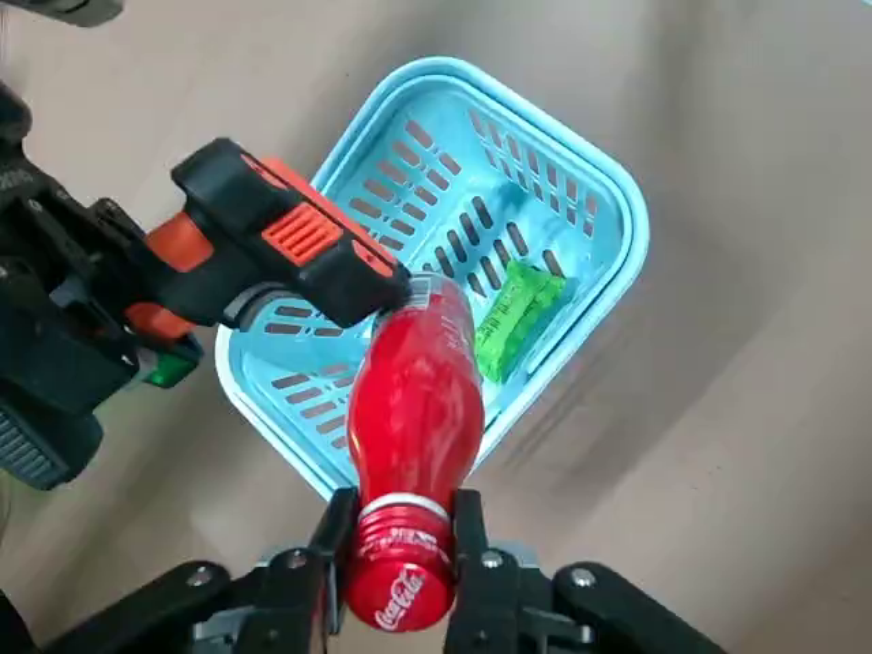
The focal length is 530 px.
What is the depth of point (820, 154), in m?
0.46
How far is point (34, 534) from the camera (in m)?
0.76
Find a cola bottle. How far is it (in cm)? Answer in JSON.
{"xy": [412, 395], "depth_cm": 16.3}
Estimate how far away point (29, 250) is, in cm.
19.5
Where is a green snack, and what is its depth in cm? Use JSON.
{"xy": [514, 316], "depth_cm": 50.4}
